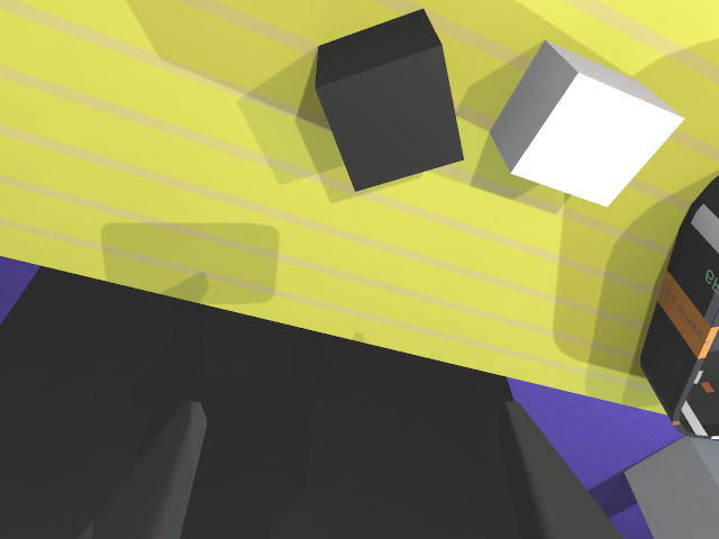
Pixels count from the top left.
What's the distance from my viewpoint to the block at (580,126) in inches? A rough figure will do.
About 7 in
What's the distance from my viewpoint to point (33,404) in inches? A rough figure will do.
About 21 in
What's the distance from my viewpoint to the cube at (389,100) in inches? A rough figure will do.
About 6 in
What's the distance from my viewpoint to point (372,526) in inches? A rough figure will do.
About 23 in
What's the distance from my viewpoint to point (401,283) in inches? A rough figure will do.
About 11 in
